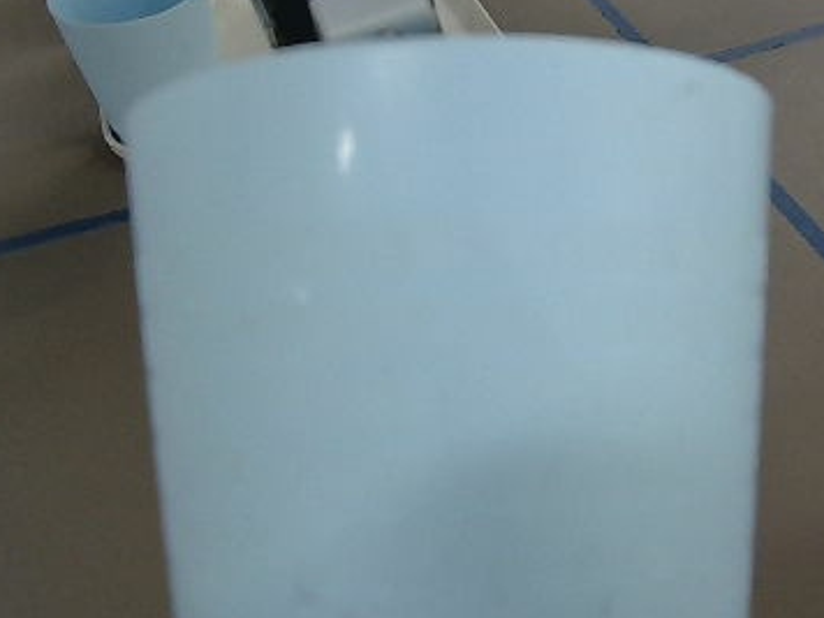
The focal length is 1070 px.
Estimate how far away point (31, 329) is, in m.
0.47
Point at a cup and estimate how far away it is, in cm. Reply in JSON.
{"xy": [445, 380], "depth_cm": 12.2}
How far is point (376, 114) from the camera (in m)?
0.12
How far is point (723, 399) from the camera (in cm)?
13.5
